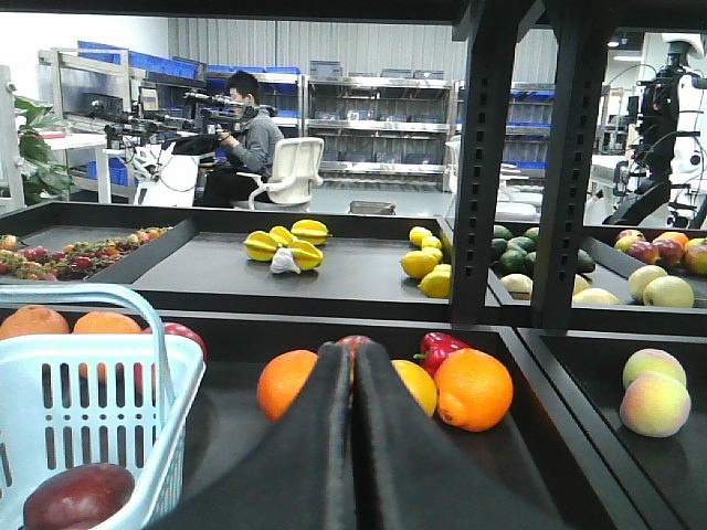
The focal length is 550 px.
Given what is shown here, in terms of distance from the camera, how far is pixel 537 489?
577mm

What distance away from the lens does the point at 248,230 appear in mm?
1624

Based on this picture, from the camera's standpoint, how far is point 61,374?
53.5 cm

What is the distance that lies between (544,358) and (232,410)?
0.412 metres

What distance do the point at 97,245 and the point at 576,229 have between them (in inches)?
42.15

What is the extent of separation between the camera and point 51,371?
1.725 ft

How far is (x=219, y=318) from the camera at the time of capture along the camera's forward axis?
32.06 inches

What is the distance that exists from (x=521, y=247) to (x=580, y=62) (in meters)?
0.701

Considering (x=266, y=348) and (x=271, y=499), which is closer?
(x=271, y=499)

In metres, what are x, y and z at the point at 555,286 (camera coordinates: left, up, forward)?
(-0.299, -0.056, 0.823)

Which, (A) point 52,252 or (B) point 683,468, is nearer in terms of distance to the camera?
(B) point 683,468

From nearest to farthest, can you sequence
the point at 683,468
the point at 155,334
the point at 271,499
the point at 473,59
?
the point at 271,499, the point at 155,334, the point at 683,468, the point at 473,59

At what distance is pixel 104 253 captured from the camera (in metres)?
1.291

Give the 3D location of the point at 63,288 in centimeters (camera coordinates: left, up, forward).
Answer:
(19.2, -2.6, 36.6)

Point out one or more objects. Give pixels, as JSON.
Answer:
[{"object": "man", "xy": [249, 137]}, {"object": "white office chair", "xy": [294, 170]}]

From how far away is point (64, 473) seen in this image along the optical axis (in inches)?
18.37

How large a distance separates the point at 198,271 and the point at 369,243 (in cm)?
51.1

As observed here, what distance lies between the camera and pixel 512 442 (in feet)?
2.157
